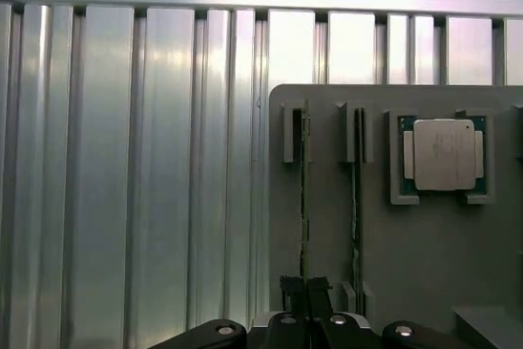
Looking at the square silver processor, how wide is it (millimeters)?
My estimate is 38 millimeters.
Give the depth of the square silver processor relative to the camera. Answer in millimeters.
Around 225 millimeters.
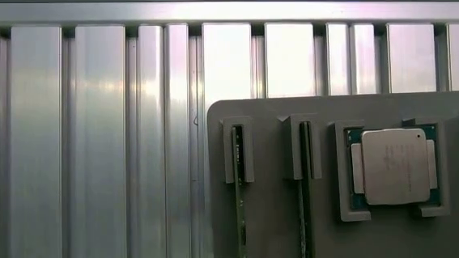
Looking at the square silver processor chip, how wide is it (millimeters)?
My estimate is 38 millimeters.
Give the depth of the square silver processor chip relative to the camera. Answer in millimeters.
Around 179 millimeters.
